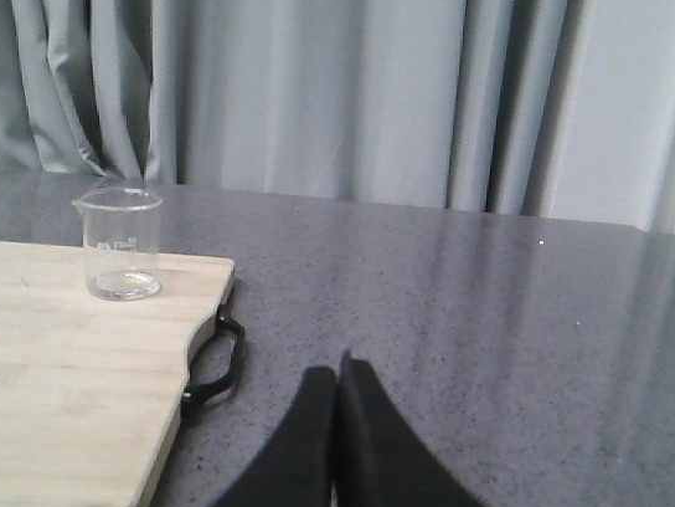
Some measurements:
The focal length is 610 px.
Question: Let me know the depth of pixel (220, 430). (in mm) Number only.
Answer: 291

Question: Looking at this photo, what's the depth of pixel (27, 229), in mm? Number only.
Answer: 552

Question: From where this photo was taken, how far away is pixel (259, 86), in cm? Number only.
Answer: 75

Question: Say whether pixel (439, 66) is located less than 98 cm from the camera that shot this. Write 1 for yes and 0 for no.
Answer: 1

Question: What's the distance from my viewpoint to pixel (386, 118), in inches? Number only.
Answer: 30

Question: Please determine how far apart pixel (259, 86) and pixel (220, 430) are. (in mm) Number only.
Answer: 547

